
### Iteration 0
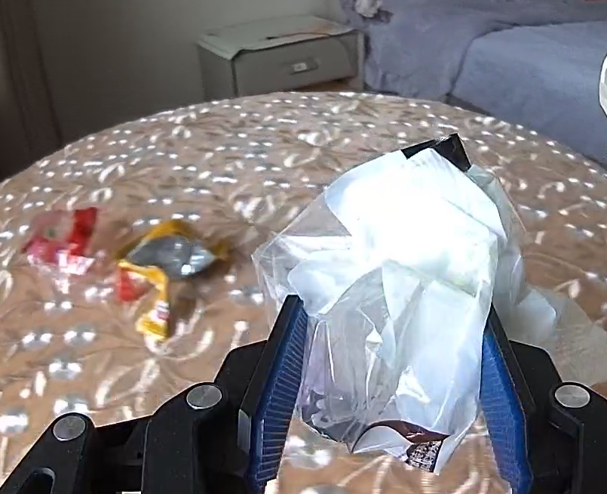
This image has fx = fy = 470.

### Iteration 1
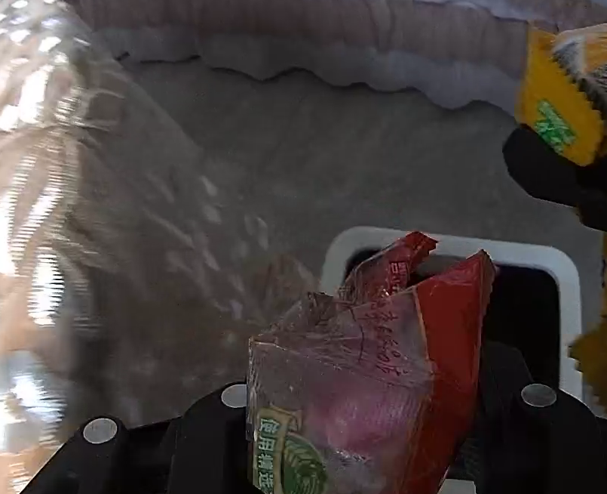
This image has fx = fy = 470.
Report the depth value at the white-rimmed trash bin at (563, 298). 31.7 cm
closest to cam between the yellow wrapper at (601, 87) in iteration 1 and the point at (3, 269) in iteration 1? the yellow wrapper at (601, 87) in iteration 1
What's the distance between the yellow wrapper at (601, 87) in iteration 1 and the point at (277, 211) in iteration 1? 71.0 cm
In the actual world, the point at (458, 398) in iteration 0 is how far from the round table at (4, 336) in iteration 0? 34.3 cm
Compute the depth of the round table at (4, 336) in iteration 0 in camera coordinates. 30.3 cm
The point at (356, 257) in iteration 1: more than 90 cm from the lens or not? no
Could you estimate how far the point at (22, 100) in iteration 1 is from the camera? 14.7 cm
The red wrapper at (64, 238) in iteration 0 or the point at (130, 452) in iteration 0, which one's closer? the point at (130, 452) in iteration 0
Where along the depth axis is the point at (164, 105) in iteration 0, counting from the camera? 158.7 cm
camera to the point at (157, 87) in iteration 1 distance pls 99.3 cm
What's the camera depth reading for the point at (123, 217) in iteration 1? 12.9 cm
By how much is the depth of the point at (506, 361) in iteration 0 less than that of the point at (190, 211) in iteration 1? 10.7 cm
